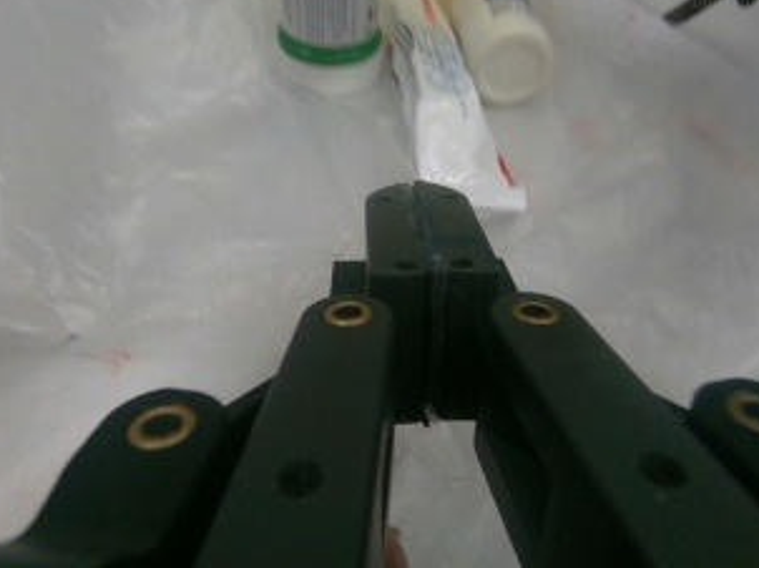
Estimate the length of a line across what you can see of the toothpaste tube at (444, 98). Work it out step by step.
Physical span ≈ 2.5 cm
Edges: (406, 116), (473, 86)
Apparent span = √((473 − 406)² + (116 − 86)²) = 73 px
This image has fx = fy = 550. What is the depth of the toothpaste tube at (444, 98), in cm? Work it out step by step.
Depth = focal length × physical span / apparent span = 550 × 2.5 / 73 = 18.8 cm
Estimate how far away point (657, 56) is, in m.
0.236
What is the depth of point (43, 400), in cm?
12.0
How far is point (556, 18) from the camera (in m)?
0.251
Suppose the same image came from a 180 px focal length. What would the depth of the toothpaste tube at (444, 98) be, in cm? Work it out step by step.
Depth = focal length × physical span / apparent span = 180 × 2.5 / 73 = 6.2 cm
